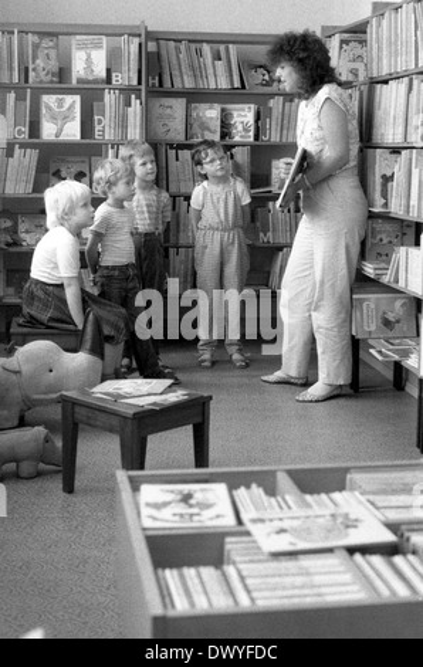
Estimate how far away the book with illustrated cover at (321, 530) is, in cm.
230.3
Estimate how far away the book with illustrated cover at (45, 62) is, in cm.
656.2
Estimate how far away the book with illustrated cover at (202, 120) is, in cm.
678.9
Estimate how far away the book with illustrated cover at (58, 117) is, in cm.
657.4
